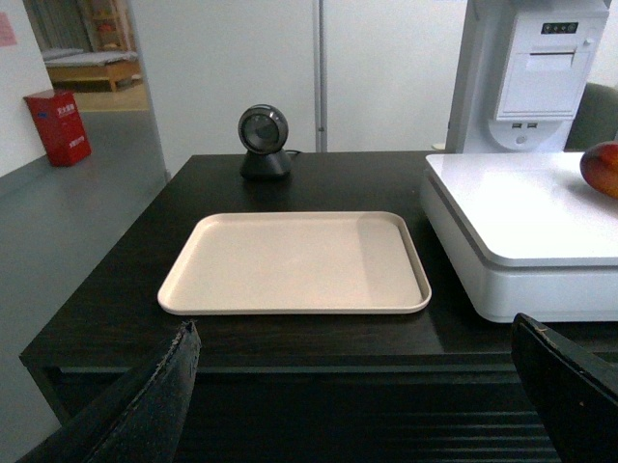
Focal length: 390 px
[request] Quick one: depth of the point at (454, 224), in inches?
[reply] 17.4 in.
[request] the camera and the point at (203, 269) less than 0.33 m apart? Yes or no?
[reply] No.
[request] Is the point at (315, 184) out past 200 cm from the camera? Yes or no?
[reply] No.
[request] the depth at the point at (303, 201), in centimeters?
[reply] 65.5 cm.
